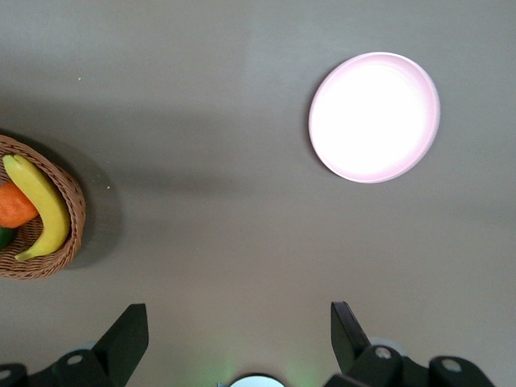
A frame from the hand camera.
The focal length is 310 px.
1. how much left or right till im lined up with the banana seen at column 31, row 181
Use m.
0.326 meters left.
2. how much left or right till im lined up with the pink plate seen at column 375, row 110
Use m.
0.195 meters right.
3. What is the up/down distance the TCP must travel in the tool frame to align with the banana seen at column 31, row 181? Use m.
0.046 meters up.
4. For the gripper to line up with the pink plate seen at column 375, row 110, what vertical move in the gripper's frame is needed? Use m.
0.153 meters up.
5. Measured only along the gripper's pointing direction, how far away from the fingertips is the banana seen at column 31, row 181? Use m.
Roughly 0.305 meters.
